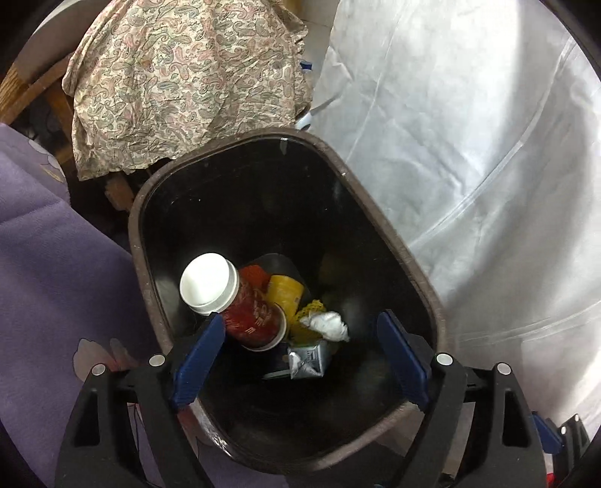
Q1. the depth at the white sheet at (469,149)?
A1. 16.7cm

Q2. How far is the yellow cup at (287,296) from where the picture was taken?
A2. 38.8cm

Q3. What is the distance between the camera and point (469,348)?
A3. 21.0cm

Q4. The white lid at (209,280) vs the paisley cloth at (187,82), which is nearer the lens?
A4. the white lid

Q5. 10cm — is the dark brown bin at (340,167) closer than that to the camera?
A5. no

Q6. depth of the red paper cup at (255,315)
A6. 25.8cm

